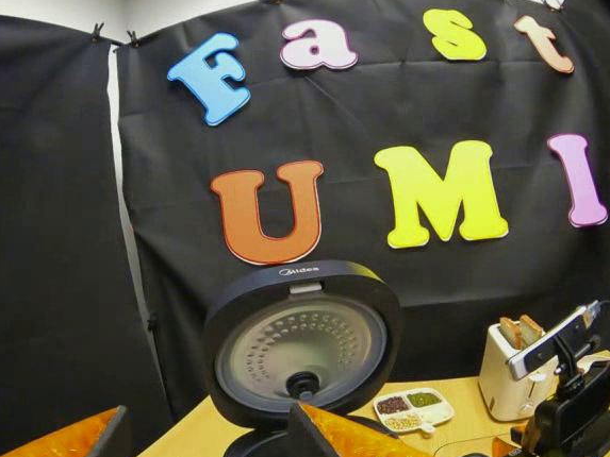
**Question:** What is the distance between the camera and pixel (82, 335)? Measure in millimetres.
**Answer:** 714 millimetres

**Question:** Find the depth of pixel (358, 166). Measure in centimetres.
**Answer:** 85.6 centimetres

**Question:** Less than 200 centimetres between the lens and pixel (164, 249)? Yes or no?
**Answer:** Yes

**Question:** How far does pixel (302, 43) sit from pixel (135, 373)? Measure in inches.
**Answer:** 49.0 inches

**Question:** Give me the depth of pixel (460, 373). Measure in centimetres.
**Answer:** 75.6 centimetres

